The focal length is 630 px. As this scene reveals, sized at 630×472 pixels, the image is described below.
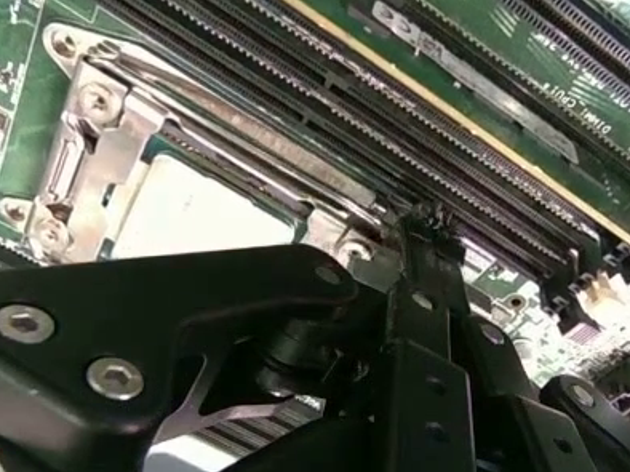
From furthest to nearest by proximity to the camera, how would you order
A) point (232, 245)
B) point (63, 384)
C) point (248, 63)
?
point (232, 245), point (248, 63), point (63, 384)

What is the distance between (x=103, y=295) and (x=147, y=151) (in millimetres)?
78

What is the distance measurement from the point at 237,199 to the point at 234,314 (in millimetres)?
66

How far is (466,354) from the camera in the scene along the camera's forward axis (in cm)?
11.4

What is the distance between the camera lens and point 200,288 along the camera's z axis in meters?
0.094

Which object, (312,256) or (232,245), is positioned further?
(232,245)

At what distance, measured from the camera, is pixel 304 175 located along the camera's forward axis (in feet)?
0.509

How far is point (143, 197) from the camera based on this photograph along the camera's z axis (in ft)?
0.532

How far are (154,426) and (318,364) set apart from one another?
4.3 cm

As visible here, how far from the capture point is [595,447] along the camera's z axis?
3.96 inches

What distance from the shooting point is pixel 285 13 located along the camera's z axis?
0.132m

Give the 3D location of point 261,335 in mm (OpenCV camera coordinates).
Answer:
(-9, 16, 103)

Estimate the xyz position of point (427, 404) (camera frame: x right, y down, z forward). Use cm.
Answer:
(1.5, 2.3, 8.5)

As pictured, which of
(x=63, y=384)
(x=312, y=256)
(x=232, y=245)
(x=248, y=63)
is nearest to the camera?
(x=63, y=384)

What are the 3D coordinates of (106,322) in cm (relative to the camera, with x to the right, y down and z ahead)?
(-2.6, 1.1, 8.0)

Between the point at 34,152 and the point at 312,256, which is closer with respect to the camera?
the point at 312,256

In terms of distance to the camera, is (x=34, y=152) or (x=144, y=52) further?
(x=34, y=152)

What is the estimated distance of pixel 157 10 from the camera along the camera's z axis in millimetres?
138

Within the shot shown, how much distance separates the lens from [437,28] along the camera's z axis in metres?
0.128

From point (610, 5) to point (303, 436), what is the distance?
99mm

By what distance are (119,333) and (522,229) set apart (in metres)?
0.103

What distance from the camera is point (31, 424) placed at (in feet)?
0.226
